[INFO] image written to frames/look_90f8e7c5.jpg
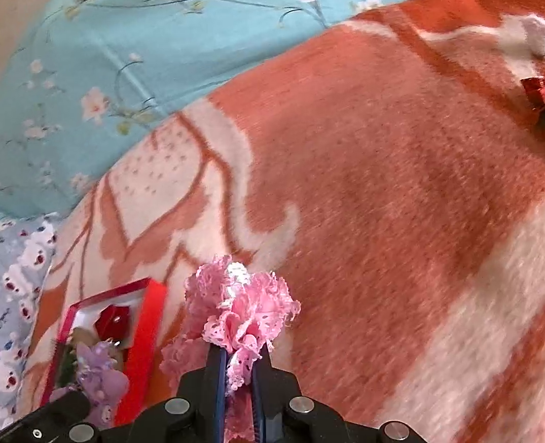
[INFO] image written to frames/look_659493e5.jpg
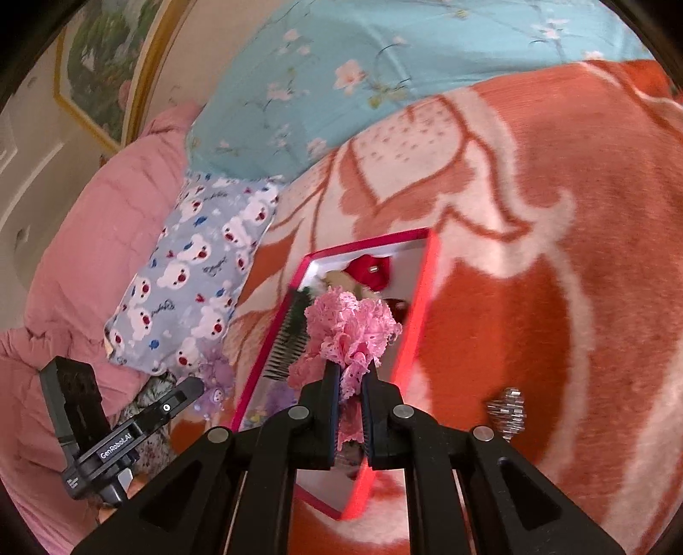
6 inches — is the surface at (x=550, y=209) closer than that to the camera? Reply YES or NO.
NO
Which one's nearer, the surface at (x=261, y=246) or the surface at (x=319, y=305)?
surface at (x=319, y=305)
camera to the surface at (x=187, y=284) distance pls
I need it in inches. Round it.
18
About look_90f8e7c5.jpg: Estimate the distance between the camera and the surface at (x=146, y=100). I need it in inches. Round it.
17
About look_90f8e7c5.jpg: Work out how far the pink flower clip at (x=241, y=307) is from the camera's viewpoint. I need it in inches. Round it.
4
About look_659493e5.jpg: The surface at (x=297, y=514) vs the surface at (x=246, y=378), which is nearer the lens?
surface at (x=297, y=514)
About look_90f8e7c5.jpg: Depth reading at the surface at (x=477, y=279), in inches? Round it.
6
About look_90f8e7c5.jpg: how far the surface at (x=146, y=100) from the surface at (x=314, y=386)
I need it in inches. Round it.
18
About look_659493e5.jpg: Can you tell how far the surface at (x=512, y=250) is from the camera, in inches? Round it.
9
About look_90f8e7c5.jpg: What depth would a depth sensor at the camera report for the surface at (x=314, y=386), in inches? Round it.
7
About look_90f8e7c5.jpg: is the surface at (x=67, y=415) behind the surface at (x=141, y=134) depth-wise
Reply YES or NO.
NO
